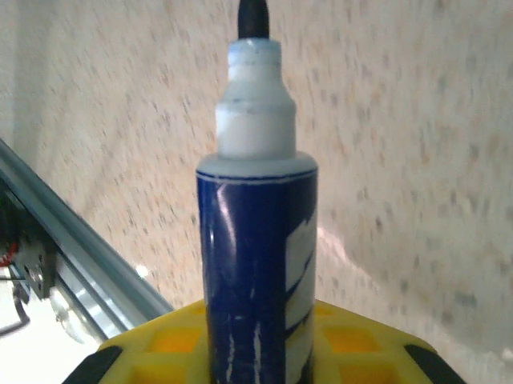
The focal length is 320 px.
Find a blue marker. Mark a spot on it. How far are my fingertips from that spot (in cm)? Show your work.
Where the fingertips would meet: pixel (262, 311), depth ≈ 9.3 cm
Blue marker: pixel (257, 186), depth ≈ 4.6 cm
Ahead = object depth - fingertip depth = 4.6 - 9.3 = -4.7 cm
Right of the fingertips ≈ -0.1 cm
Down from the fingertips ≈ -3.6 cm
Distance = √(ahead² + right² + down²) = √((-4.7)² + (-0.1)² + (-3.6)²) = 5.9 cm
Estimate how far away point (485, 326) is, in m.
0.095
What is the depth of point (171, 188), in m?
0.180
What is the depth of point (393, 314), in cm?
11.2
